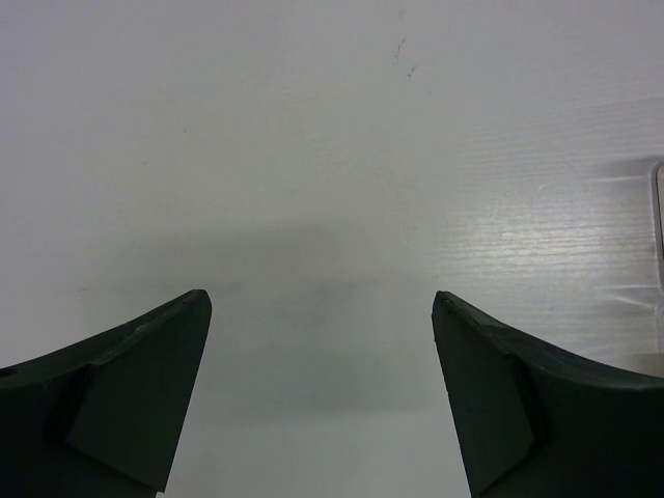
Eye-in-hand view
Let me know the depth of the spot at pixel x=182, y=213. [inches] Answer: That's 10.5 in.
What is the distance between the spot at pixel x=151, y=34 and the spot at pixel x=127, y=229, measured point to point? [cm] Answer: Roughly 13.3 cm in a straight line.
